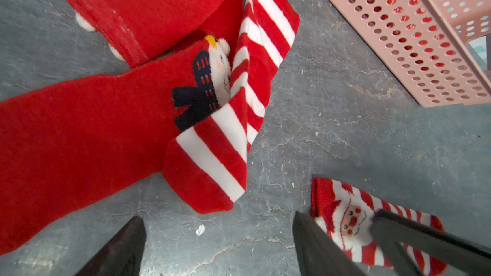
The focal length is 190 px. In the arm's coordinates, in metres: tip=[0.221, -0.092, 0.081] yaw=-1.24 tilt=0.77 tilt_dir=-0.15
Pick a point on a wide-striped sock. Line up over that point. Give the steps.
Wide-striped sock: pixel (204, 166)
Going straight down, the gripper lands at: (184, 203)
Offset right in the picture ≈ 0.011 m
Offset up in the picture ≈ 0.027 m
Picture right, in the arm's axes = (cos(yaw), sin(yaw)) = (cos(-1.24), sin(-1.24)) = (0.325, -0.946)
Picture up, in the arm's axes = (-sin(yaw), cos(yaw)) = (0.946, 0.325)
Move = offset right × picture right + offset up × picture up = 0.011 × (0.325, -0.946) + 0.027 × (0.946, 0.325) = (0.029, -0.002) m
New position = tip + move = (0.221, -0.092) + (0.029, -0.002) = (0.250, -0.094) m
Distance to move = √(0.029² + (-0.002)²) = 0.029 m
Lined up already (within 0.02 m)? 0.029 ≥ 0.02, so no
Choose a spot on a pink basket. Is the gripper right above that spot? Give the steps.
Pink basket: pixel (404, 20)
Going straight down, the gripper lands at: (184, 203)
Offset right in the picture ≈ 0.268 m
Offset up in the picture ≈ 0.196 m
Picture right, in the arm's axes = (cos(yaw), sin(yaw)) = (cos(-1.24), sin(-1.24)) = (0.325, -0.946)
Picture up, in the arm's axes = (-sin(yaw), cos(yaw)) = (0.946, 0.325)
Move = offset right × picture right + offset up × picture up = 0.268 × (0.325, -0.946) + 0.196 × (0.946, 0.325) = (0.273, -0.190) m
New position = tip + move = (0.221, -0.092) + (0.273, -0.190) = (0.494, -0.282) m
Distance to move = √(0.273² + (-0.190)²) = 0.333 m
Lined up (within 0.02 m)? 0.333 ≥ 0.02, so no
